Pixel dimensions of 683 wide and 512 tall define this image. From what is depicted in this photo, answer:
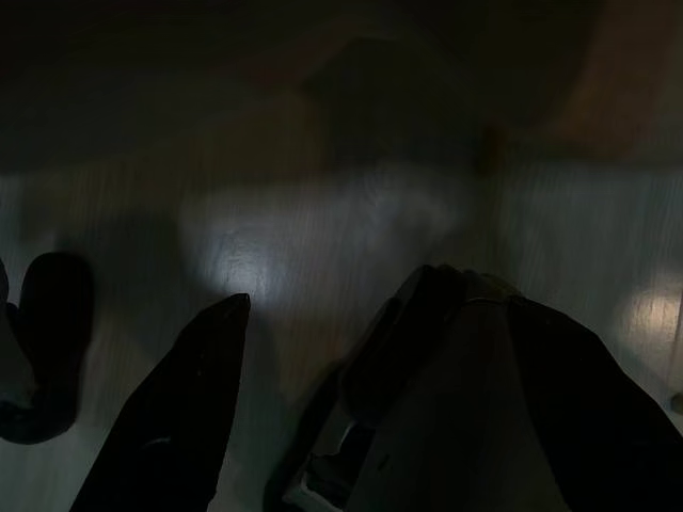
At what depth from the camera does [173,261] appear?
0.499 meters

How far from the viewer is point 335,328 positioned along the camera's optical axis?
496 millimetres

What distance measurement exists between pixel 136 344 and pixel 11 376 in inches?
4.50

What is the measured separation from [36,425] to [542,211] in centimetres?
60.9

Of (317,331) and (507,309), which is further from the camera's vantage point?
(317,331)

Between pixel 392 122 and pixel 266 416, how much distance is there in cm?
36.8

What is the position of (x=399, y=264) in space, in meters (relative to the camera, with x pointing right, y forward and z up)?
(0.066, 0.494, -0.015)

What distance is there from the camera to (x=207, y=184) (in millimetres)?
503

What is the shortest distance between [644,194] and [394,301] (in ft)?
1.542

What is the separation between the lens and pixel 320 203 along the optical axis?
504mm

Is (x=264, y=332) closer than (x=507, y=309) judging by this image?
No

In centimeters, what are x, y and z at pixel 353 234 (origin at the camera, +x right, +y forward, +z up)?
(1.4, 50.1, 1.9)

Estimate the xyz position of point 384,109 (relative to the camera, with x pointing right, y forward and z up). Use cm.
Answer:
(4.9, 49.9, 16.3)

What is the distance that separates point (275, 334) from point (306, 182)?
17.9 cm

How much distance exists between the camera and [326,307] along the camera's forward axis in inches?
19.64

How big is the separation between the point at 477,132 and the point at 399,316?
398 millimetres

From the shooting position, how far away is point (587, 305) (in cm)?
49.5

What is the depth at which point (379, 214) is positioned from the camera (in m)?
0.499

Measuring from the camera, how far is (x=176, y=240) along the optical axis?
0.501 meters

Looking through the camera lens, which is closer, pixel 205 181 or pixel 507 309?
pixel 507 309

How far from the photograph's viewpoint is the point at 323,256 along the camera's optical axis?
502mm
